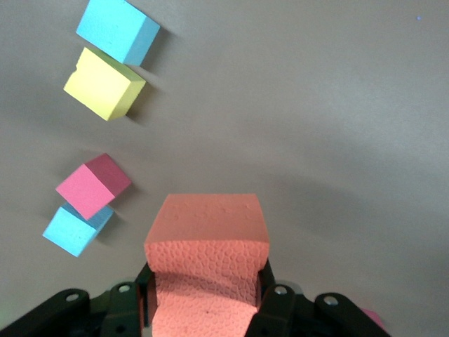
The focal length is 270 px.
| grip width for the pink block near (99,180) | 82 mm |
